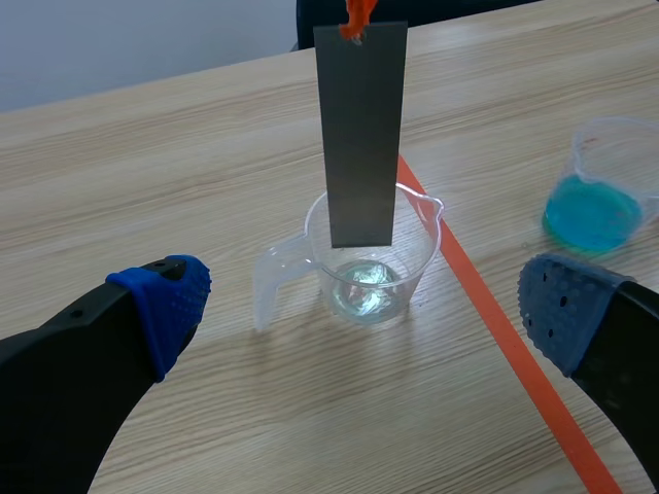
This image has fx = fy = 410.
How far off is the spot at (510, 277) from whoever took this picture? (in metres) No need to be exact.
0.35 m
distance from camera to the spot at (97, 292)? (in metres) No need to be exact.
0.08 m
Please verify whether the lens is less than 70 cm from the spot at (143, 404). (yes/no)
yes
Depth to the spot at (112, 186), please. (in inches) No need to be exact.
17 in
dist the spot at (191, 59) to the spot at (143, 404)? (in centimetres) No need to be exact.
102 cm
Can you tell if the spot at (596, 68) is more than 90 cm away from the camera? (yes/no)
no
